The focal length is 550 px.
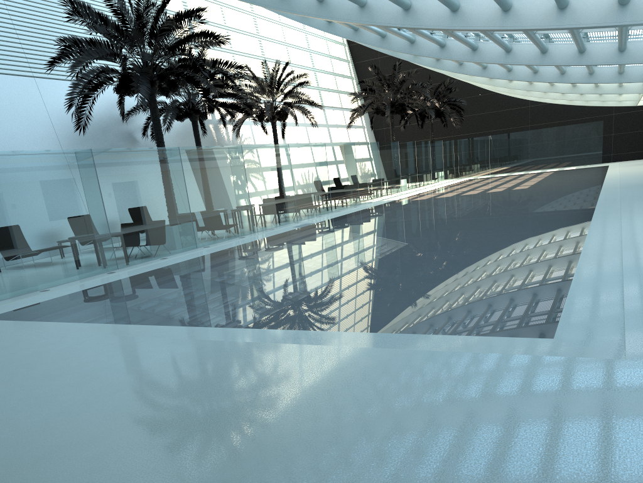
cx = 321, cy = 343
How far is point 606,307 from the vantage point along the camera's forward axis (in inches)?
219

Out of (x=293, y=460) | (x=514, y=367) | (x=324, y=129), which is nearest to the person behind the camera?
(x=293, y=460)

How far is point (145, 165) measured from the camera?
523 inches

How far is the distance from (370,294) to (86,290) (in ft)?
20.0

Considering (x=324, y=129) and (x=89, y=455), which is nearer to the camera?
(x=89, y=455)

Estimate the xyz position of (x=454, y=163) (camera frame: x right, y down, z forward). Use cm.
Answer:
(931, -1262, 3836)

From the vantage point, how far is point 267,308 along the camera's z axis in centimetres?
735

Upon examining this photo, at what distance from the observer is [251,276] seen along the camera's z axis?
9.94 meters

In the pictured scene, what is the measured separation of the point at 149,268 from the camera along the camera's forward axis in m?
12.4

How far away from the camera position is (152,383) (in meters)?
4.85

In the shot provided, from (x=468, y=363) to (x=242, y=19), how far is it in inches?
1231

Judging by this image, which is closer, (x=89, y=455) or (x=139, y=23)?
(x=89, y=455)

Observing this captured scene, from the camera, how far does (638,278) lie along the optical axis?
641 centimetres

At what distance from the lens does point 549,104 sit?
121 feet

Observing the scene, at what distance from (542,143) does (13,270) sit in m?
35.4

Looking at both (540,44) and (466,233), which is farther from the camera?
(540,44)

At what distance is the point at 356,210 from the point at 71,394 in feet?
60.4

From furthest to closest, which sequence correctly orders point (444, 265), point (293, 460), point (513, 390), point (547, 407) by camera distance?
point (444, 265), point (513, 390), point (547, 407), point (293, 460)

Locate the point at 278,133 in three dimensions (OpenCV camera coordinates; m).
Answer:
(-2.42, -11.79, 30.79)

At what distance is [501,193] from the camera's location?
22138 millimetres

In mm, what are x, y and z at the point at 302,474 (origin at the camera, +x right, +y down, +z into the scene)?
(-108, 740, 3100)

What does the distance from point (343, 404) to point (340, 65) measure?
41.1 m

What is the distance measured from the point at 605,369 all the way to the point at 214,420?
2.88 m
